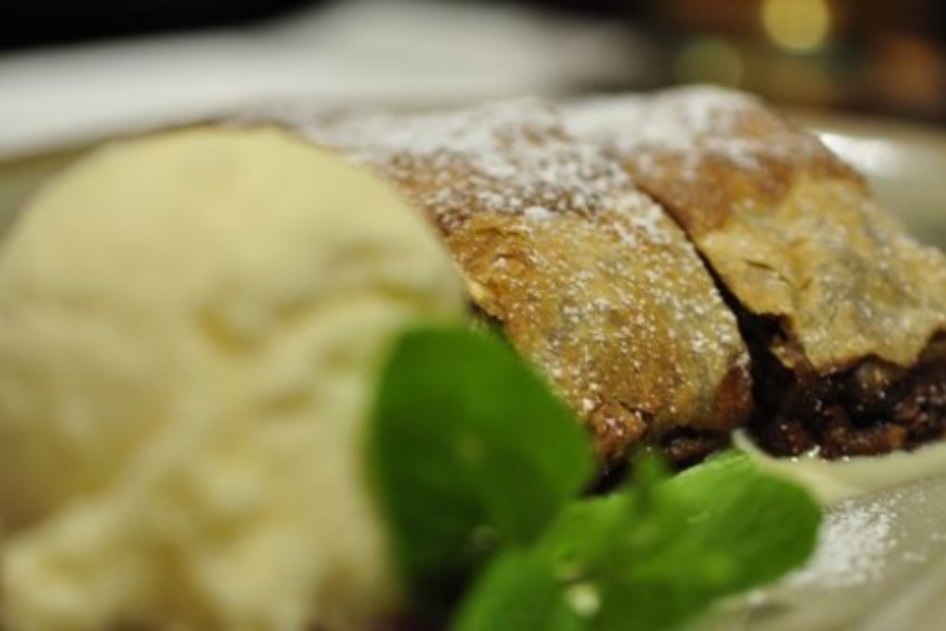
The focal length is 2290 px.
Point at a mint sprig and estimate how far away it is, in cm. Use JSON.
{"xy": [467, 458], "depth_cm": 27.3}
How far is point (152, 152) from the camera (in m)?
0.28
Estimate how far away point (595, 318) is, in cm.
33.3
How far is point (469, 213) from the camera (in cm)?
34.2
